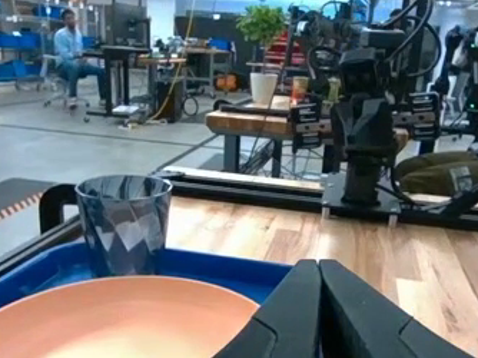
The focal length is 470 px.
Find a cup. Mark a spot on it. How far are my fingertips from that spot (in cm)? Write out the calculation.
Where the fingertips would meet: at (322, 282), depth ≈ 11.0 cm
Cup: at (125, 202), depth ≈ 41.9 cm
Ahead = object depth - fingertip depth = 41.9 - 11.0 = 30.9 cm
Right of the fingertips ≈ -15.0 cm
Down from the fingertips ≈ -1.8 cm
Distance = √(ahead² + right² + down²) = √(30.9² + (-15.0)² + (-1.8)²) = 34.4 cm
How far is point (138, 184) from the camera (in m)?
0.477
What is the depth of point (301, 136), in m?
0.629
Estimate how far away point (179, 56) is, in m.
5.397
